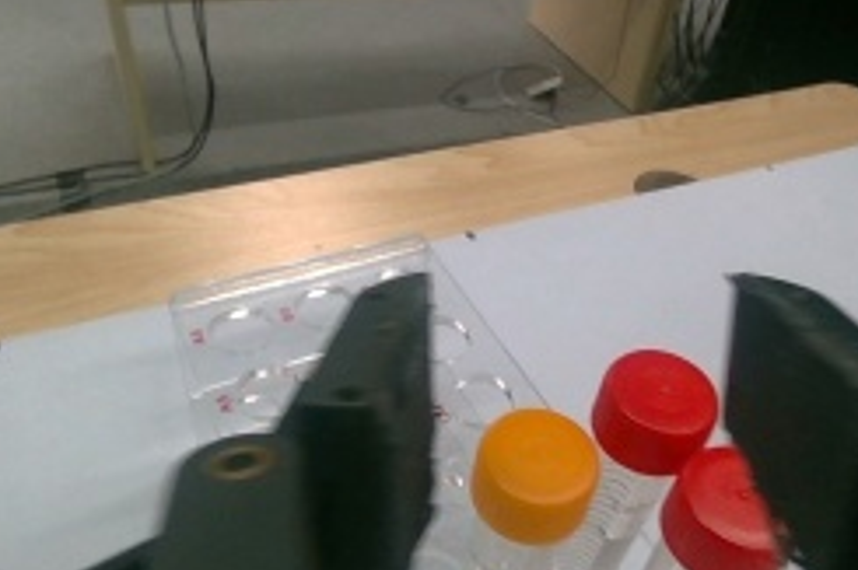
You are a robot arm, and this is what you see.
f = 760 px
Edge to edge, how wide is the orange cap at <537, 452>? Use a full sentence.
A gripper closing on the orange cap at <537, 452> needs an opening of about 0.020 m.
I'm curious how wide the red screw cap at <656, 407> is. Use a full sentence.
The width of the red screw cap at <656, 407> is 0.018 m.
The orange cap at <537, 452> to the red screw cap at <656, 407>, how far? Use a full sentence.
The segment joining the orange cap at <537, 452> and the red screw cap at <656, 407> has a length of 0.022 m.
